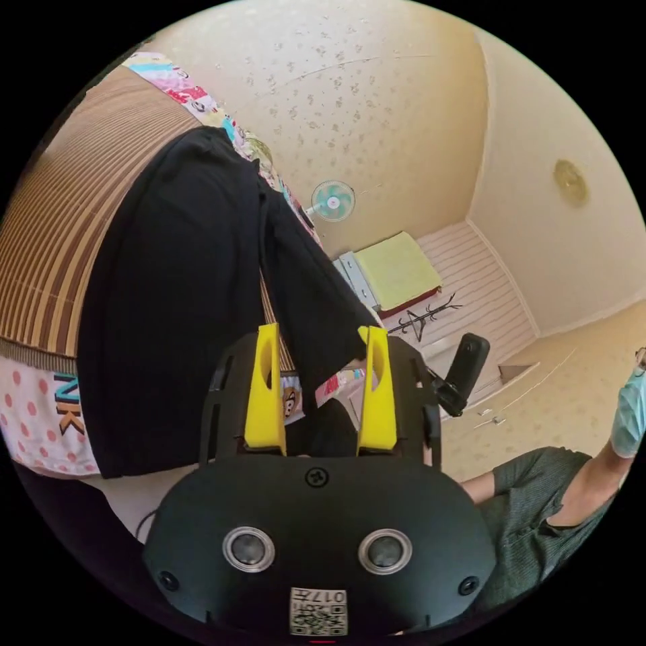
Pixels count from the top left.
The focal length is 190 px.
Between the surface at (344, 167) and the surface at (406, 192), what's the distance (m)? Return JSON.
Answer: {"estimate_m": 0.89}
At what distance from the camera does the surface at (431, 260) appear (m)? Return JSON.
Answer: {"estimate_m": 2.58}
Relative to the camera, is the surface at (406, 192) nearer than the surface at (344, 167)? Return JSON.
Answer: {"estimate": false}
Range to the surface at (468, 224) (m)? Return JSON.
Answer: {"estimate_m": 2.42}
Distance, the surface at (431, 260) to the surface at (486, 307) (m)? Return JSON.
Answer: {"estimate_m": 1.12}
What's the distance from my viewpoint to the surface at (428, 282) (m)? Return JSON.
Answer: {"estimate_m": 2.26}
